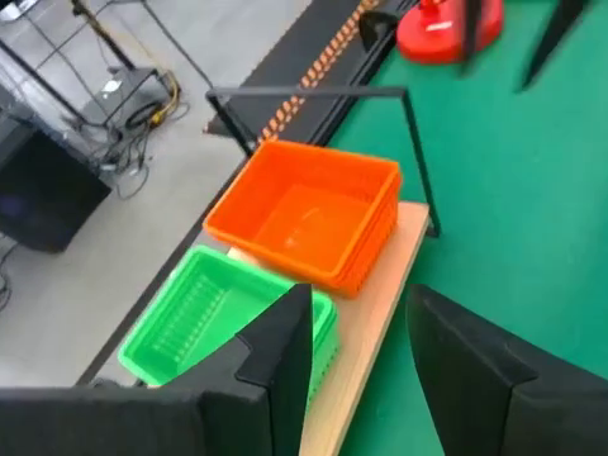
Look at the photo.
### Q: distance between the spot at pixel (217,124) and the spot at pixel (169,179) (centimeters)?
approximately 40.8 centimeters

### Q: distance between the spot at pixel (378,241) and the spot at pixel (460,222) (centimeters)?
approximately 11.6 centimeters

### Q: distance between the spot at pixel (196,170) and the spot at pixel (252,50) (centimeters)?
approximately 95.9 centimeters

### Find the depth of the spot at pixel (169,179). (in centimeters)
approximately 220.0 centimeters

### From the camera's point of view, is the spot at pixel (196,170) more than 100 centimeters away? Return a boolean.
true

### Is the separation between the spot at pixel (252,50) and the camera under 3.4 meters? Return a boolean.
true

